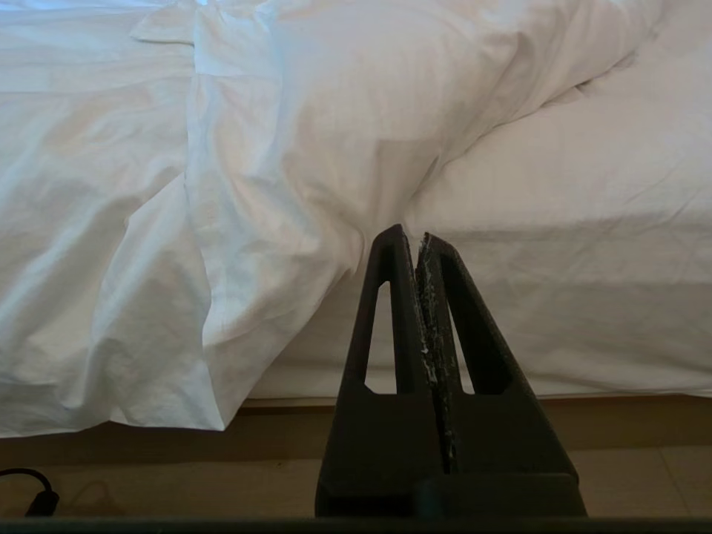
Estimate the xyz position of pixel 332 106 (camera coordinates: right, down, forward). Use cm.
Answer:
(-1.7, -11.4, 34.6)

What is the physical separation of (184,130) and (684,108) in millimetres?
466

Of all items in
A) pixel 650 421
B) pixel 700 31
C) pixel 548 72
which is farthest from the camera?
pixel 650 421

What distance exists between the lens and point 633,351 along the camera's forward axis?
46.2cm

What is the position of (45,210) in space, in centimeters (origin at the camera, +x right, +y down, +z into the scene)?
(-23.1, -4.2, 36.8)

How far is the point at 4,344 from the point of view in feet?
1.230

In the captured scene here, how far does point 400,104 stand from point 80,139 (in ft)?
0.829

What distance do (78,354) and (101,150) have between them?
15.9 cm

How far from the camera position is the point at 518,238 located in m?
0.399

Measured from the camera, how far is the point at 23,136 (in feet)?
1.275

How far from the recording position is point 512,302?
0.428m

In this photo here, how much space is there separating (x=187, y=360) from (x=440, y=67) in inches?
11.57

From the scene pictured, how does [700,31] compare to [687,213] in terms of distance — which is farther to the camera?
[700,31]

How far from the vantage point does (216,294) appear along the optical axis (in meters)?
0.324

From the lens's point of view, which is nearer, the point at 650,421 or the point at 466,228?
the point at 466,228

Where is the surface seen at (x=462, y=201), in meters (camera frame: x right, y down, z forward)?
(0.088, -0.054, 0.397)

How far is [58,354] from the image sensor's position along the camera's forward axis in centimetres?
37.7

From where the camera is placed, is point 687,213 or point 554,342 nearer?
point 687,213

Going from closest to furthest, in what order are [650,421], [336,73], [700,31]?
[336,73] → [700,31] → [650,421]

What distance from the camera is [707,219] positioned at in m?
0.390

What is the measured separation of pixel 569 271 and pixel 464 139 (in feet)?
0.483

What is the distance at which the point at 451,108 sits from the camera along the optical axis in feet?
1.193

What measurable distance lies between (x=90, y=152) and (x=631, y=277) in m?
0.459
